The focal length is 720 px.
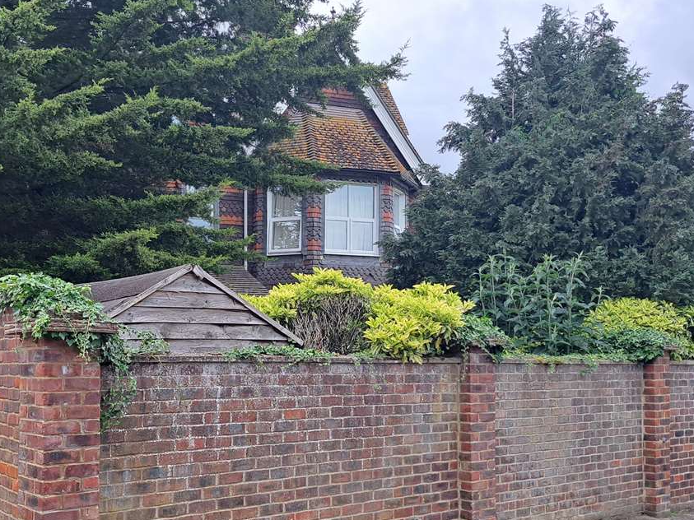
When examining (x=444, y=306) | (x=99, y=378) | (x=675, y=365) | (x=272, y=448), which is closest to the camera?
(x=99, y=378)

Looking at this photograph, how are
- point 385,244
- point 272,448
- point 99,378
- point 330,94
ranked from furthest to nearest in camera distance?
point 330,94 > point 385,244 > point 272,448 > point 99,378

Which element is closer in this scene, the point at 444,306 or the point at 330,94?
the point at 444,306

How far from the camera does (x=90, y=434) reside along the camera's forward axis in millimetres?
4363

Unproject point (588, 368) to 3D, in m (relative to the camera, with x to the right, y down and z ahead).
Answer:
(2.79, 1.29, 8.75)

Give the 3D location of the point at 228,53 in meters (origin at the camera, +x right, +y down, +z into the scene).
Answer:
(-2.04, -3.49, 12.34)

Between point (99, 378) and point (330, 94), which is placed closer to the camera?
point (99, 378)

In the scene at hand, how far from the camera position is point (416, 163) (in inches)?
738

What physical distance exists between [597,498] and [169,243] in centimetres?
690

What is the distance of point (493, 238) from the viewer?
1347cm

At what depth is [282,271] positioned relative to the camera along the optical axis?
16.8m

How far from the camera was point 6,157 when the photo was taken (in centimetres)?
906

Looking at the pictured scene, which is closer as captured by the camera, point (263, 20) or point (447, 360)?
point (447, 360)

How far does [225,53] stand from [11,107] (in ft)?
14.6

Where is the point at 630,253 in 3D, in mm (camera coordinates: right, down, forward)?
(4552, -73, 12417)

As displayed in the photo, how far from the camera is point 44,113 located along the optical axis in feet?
29.3

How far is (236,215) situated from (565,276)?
8.77 metres

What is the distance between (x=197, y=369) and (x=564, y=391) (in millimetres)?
4834

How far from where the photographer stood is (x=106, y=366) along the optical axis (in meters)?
4.66

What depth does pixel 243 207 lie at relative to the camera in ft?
56.7

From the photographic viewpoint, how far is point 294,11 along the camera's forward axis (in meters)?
13.1

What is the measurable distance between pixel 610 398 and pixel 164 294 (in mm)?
5760

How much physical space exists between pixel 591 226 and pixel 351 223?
19.5 feet
